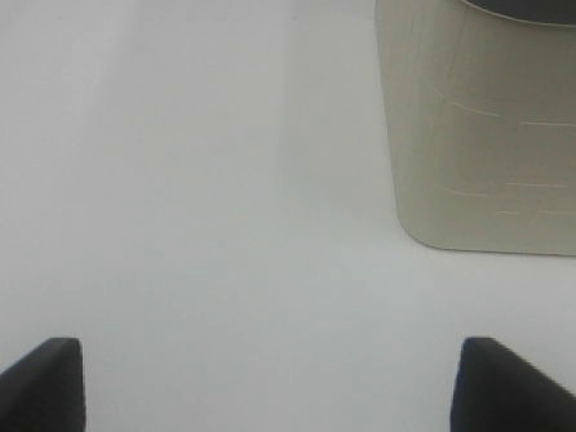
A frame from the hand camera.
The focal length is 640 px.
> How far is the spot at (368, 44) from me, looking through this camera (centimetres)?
61.7 cm
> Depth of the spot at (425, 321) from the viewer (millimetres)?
421 mm
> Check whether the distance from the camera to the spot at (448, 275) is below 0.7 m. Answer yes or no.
yes
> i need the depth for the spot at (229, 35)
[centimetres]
61.4 cm
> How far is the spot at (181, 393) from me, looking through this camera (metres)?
0.379 m
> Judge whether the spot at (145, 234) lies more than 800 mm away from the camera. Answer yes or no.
no
